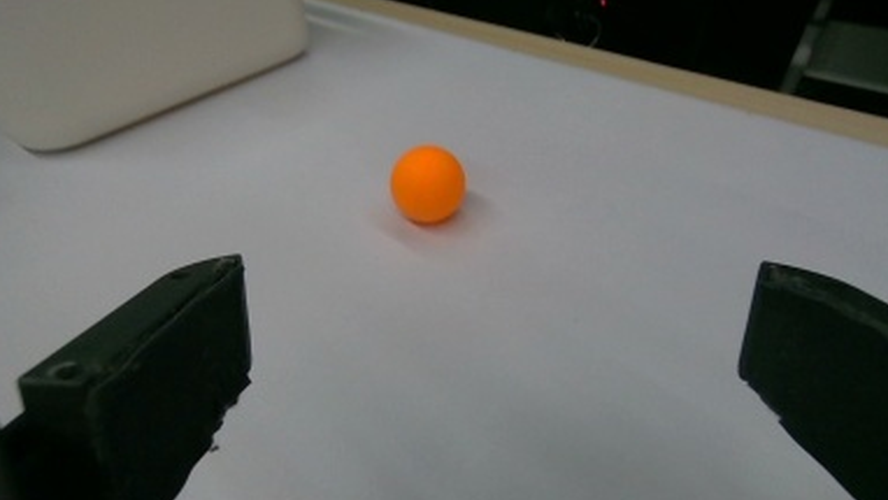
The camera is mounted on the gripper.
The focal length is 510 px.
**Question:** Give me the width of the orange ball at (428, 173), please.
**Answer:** 37mm

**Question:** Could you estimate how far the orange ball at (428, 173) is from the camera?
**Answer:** 251mm

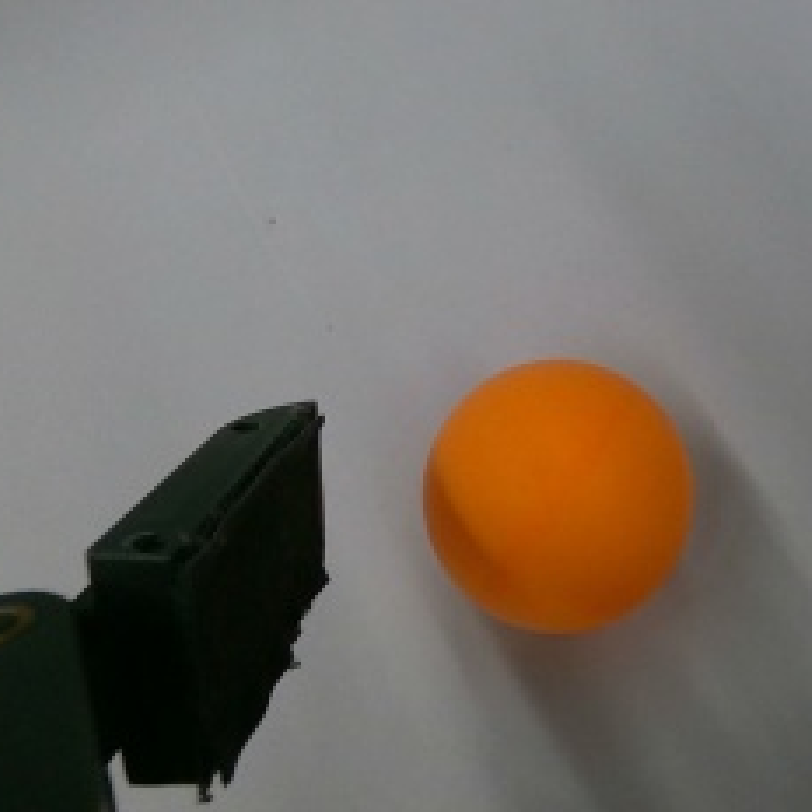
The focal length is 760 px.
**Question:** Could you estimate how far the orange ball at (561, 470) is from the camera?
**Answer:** 99mm

